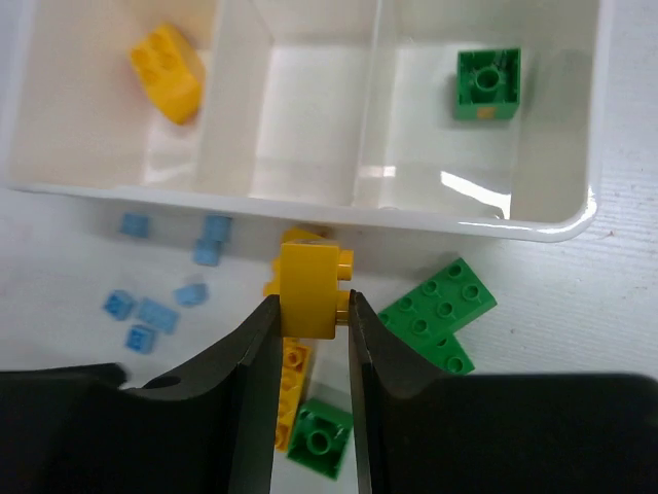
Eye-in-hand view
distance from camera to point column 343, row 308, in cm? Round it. Roughly 14 cm.
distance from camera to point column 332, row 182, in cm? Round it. Roughly 26 cm.
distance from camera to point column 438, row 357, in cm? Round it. Roughly 22 cm.
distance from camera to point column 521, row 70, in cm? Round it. Roughly 23 cm.
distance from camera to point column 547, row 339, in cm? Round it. Roughly 22 cm.
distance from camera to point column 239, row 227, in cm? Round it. Roughly 27 cm.
